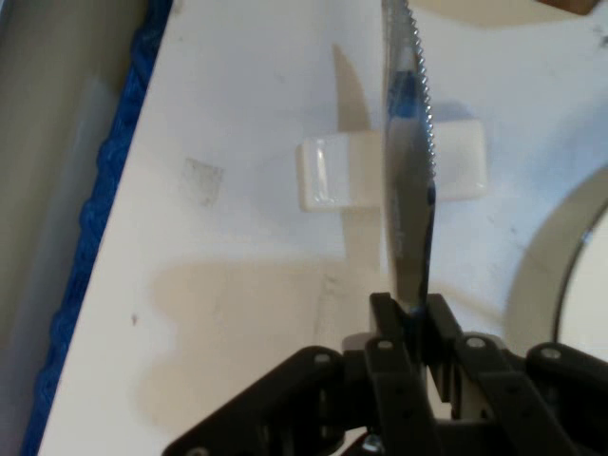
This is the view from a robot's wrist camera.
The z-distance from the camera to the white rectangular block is 240 mm.
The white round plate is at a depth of 216 mm.
